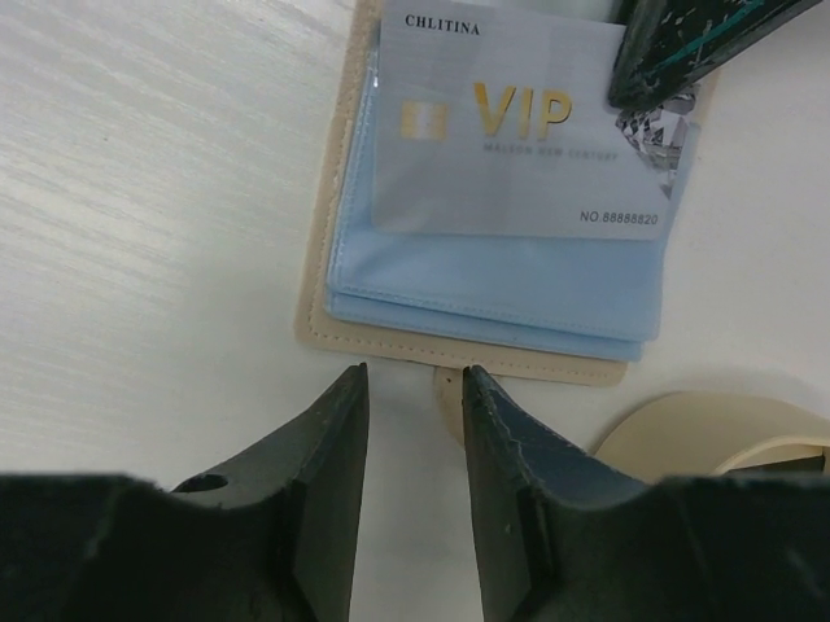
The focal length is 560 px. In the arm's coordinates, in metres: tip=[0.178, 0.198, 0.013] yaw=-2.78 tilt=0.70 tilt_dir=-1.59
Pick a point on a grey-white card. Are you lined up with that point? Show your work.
Grey-white card: pixel (509, 143)
Where the gripper would land, going straight down: (407, 368)
Gap right in the picture ≈ 0.025 m
Gap up in the picture ≈ 0.059 m
Picture right, in the arm's axes = (cos(yaw), sin(yaw)) = (cos(-2.78), sin(-2.78)) = (-0.935, -0.354)
Picture up, in the arm's axes = (-sin(yaw), cos(yaw)) = (0.354, -0.935)
Move = gap right × picture right + gap up × picture up = 0.025 × (-0.935, -0.354) + 0.059 × (0.354, -0.935) = (-0.002, -0.064) m
Target = tip + move = (0.178, 0.198) + (-0.002, -0.064) = (0.176, 0.134) m
Distance to move = √((-0.002)² + (-0.064)²) = 0.064 m
Lined up (within 0.02 m)? 0.064 ≥ 0.02, so no
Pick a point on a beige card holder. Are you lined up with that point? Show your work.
Beige card holder: pixel (483, 279)
Where the gripper would land, going straight down: (407, 368)
Gap right in the picture ≈ 0.018 m
Gap up in the picture ≈ 0.025 m
Picture right, in the arm's axes = (cos(yaw), sin(yaw)) = (cos(-2.78), sin(-2.78)) = (-0.935, -0.354)
Picture up, in the arm's axes = (-sin(yaw), cos(yaw)) = (0.354, -0.935)
Move = gap right × picture right + gap up × picture up = 0.018 × (-0.935, -0.354) + 0.025 × (0.354, -0.935) = (-0.008, -0.030) m
Target = tip + move = (0.178, 0.198) + (-0.008, -0.030) = (0.170, 0.168) m
Distance to move = √((-0.008)² + (-0.030)²) = 0.031 m
Lined up (within 0.02 m)? 0.031 ≥ 0.02, so no
